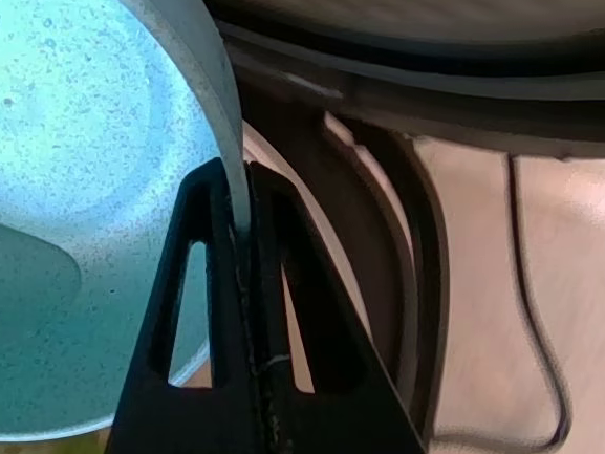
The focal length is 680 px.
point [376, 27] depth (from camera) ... 0.22 meters
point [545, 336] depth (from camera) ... 0.49 meters
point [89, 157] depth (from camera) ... 0.16 meters
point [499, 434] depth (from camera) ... 0.45 meters
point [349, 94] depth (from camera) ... 0.25 meters
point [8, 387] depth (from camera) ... 0.15 meters
